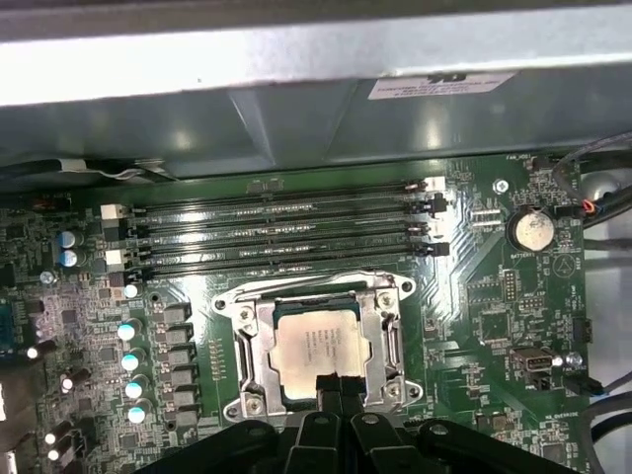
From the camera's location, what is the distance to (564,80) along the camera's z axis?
0.09 m

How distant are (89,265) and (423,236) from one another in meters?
0.17

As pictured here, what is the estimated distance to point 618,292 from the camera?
223 mm

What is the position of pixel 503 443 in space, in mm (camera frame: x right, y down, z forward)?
(49, 53, 101)

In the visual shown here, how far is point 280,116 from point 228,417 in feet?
0.52

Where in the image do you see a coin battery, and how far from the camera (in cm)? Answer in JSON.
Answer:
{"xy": [532, 232], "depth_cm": 19.7}

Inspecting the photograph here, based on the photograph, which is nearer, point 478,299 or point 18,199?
point 18,199

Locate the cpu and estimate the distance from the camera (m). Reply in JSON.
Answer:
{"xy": [318, 348], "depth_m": 0.193}

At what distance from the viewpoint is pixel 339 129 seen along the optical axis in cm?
12.5

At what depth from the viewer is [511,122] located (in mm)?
132

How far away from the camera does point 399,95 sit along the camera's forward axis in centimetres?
9.4

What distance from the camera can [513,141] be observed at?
172 millimetres

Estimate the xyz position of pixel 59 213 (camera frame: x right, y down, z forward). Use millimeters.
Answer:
(-127, -14, 191)

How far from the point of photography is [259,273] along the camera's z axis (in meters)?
0.20

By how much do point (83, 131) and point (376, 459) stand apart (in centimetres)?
12.0

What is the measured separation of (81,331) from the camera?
195mm

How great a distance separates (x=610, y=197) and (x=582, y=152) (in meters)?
0.07

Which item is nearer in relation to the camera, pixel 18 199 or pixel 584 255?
pixel 18 199
